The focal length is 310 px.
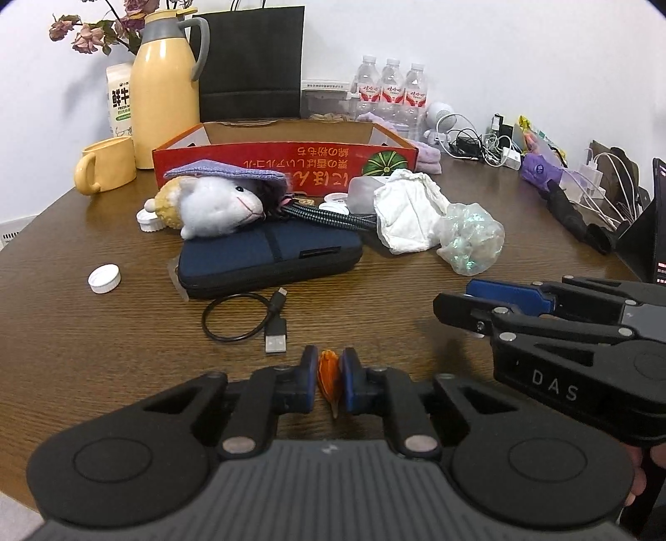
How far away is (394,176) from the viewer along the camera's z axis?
0.900 ft

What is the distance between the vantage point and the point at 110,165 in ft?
1.261

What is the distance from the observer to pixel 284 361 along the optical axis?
0.173 metres

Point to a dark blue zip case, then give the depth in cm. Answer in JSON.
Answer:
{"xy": [271, 258], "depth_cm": 21.3}

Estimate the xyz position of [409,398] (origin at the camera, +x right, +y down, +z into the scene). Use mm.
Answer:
(22, 34, 81)

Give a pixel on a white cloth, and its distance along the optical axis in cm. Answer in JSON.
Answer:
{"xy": [410, 217], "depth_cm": 27.2}

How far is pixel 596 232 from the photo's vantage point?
13.34 inches

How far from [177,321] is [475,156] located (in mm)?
791

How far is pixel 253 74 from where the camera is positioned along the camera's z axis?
1.789ft

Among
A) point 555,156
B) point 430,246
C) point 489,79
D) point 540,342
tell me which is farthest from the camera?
point 489,79

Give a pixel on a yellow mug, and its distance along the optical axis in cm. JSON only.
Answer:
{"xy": [106, 165], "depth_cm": 37.9}

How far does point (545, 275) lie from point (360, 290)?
8.17 inches

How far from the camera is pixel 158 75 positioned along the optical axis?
38.9cm

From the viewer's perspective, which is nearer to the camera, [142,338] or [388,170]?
[142,338]

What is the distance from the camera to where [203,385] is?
0.085 metres

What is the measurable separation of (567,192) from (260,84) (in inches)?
27.60

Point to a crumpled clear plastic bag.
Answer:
(470, 237)

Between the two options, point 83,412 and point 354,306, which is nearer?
point 83,412

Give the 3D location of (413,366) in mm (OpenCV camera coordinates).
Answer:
(49, 53, 175)

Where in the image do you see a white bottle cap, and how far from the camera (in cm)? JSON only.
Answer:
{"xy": [104, 279], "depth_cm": 20.4}

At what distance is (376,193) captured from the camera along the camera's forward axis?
25.4 centimetres

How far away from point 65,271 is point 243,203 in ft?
0.683

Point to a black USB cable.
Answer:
[246, 316]
